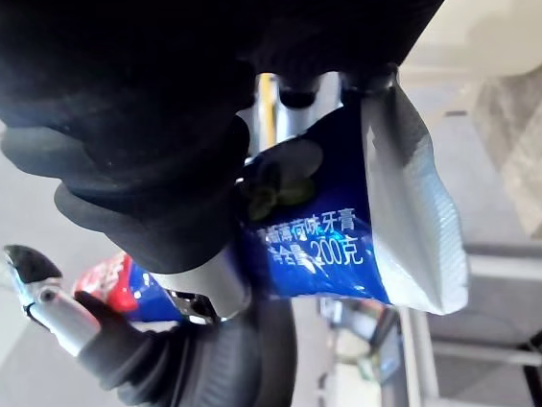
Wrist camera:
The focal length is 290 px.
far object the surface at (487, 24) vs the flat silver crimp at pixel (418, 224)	The surface at (487, 24)
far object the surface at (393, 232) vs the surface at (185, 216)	The surface at (393, 232)
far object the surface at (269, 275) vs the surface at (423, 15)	The surface at (269, 275)
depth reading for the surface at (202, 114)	2 inches
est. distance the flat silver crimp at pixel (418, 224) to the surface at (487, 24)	6 inches
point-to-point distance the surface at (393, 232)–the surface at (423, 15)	2 inches
